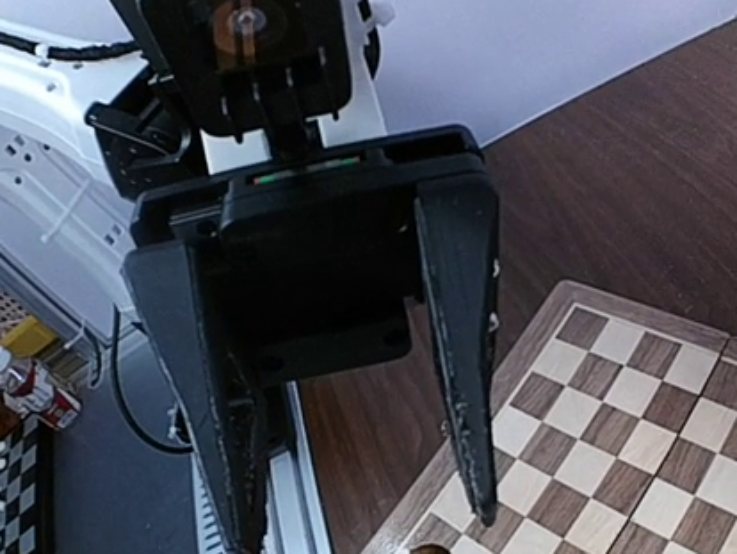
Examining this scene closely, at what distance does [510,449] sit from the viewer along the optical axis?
384 millimetres

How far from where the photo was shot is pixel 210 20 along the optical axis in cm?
10.3

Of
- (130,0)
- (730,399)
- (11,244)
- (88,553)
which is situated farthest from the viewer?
(11,244)

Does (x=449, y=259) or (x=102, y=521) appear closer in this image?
(x=449, y=259)

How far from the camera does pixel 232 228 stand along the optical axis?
0.495 ft

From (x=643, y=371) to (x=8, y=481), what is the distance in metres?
0.727

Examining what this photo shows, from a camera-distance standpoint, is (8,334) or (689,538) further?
(8,334)

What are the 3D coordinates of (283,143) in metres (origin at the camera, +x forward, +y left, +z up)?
(0.167, 0.024, 0.037)

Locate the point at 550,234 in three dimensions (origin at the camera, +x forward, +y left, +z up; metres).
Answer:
(0.525, -0.163, 0.039)

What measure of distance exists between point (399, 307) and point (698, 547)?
244 mm

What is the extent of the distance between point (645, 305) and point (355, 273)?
33.3 cm

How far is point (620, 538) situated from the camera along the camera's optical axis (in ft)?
1.006

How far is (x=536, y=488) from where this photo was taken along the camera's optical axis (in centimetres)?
35.6

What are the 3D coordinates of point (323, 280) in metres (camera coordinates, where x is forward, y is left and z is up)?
(0.175, 0.013, -0.001)

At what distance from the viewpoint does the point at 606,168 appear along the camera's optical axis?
0.545 m

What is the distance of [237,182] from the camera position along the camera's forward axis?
164mm

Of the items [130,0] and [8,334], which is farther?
[8,334]

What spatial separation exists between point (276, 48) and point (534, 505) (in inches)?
12.77

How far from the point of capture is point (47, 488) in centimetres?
62.2

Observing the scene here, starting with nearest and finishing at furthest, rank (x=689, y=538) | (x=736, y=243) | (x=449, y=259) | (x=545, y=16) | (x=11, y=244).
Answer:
(x=449, y=259) → (x=689, y=538) → (x=736, y=243) → (x=545, y=16) → (x=11, y=244)

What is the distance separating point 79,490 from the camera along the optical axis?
2.000ft

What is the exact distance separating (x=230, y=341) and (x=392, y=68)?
52.8 cm

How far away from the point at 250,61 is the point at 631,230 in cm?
44.2
